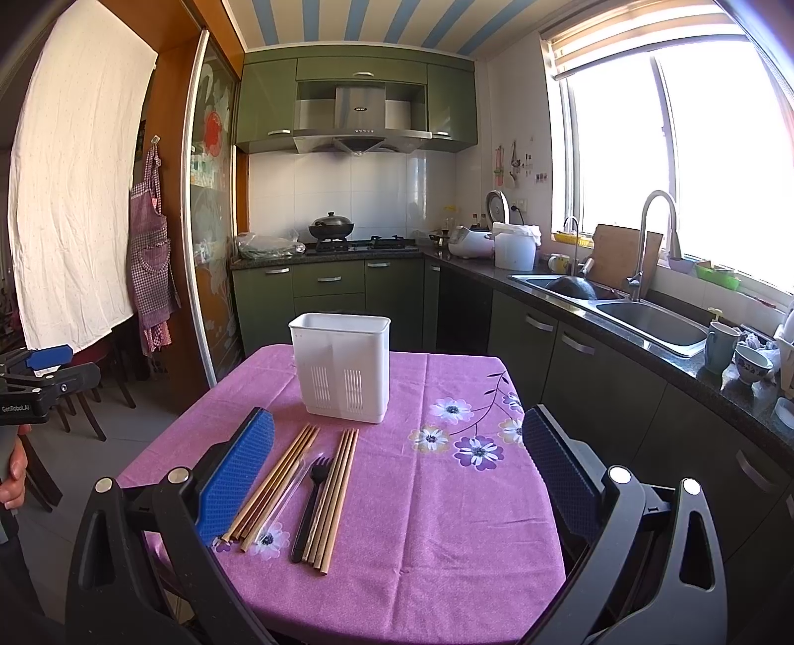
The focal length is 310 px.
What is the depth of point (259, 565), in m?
0.219
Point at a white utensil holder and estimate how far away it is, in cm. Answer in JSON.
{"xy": [343, 373], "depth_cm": 43.7}
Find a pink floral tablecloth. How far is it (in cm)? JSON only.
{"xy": [447, 521], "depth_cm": 29.0}
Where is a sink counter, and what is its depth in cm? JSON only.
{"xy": [640, 313], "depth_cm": 82.8}
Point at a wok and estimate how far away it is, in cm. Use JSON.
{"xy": [331, 229], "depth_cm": 195.8}
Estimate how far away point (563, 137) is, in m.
1.312
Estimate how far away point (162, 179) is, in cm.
101.8
